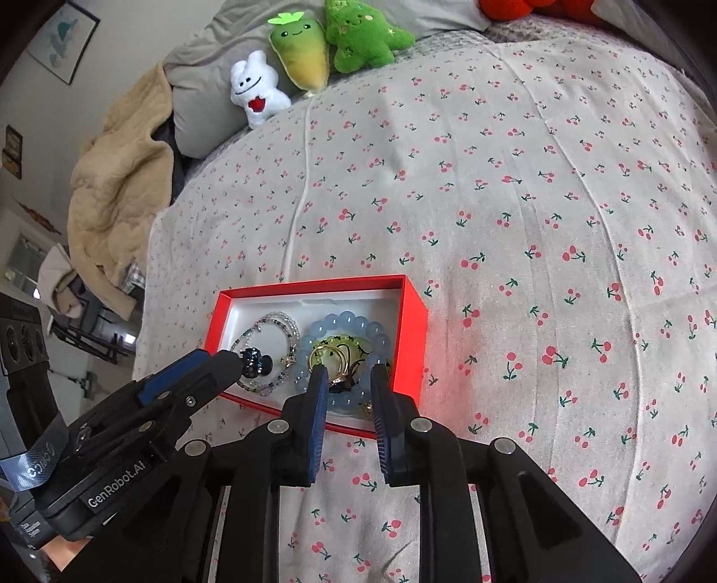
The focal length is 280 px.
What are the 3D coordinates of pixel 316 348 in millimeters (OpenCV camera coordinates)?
(-23, 31, 184)

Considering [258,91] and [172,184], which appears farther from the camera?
[172,184]

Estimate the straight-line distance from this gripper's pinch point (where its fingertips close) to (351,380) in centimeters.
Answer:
3.5

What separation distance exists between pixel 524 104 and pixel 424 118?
12.1 centimetres

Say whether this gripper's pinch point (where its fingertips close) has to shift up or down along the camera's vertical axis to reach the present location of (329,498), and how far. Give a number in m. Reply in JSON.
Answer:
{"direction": "down", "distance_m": 0.114}

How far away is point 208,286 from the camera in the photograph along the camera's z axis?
365 mm

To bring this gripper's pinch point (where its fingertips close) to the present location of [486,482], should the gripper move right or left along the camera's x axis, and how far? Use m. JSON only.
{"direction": "right", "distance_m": 0.037}

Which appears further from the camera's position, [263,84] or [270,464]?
[263,84]

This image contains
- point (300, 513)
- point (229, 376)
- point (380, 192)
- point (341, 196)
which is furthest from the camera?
point (341, 196)

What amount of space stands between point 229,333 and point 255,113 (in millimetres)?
520

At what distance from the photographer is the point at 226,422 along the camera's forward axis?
9.78 inches

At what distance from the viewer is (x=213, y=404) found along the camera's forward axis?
0.27 m

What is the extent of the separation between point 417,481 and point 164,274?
27.77 inches

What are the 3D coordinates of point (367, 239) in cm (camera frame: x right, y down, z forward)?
(1.5, -5.7, 24.3)

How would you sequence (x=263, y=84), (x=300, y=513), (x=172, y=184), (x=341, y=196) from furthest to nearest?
(x=172, y=184), (x=263, y=84), (x=341, y=196), (x=300, y=513)

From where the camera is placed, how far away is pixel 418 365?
0.17m

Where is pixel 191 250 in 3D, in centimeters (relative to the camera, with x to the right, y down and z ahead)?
(-32.1, -10.6, 48.1)

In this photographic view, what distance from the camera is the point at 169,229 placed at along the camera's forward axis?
56.9cm

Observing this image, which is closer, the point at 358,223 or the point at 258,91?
the point at 358,223

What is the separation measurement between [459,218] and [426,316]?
0.09m

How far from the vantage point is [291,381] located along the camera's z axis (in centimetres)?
18.8

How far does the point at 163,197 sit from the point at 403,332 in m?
0.91

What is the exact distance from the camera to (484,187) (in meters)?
0.20

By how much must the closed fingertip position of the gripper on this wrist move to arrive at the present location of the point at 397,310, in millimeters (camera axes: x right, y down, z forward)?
(27, -32, 36)

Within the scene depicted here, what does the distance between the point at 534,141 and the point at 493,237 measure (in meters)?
0.13

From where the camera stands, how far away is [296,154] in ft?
1.14

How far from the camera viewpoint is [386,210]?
23.7 cm
